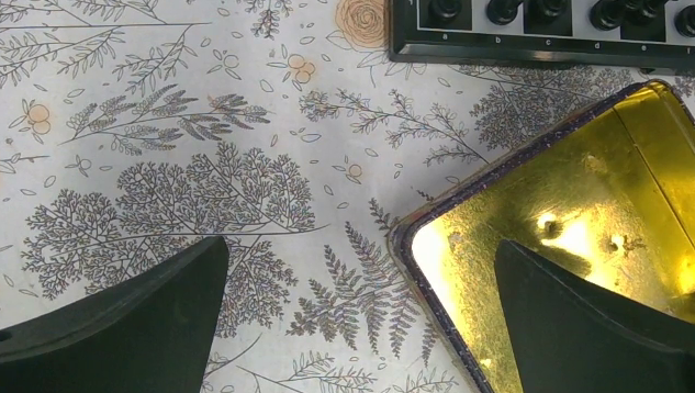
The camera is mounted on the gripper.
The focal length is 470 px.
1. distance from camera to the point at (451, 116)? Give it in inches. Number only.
11.1
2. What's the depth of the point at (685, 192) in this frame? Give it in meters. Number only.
0.271
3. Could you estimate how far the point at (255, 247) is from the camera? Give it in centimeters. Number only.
26.8
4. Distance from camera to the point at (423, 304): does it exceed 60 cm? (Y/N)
N
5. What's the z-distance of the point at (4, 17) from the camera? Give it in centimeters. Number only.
26.2
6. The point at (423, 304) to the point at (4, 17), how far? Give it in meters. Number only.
0.281
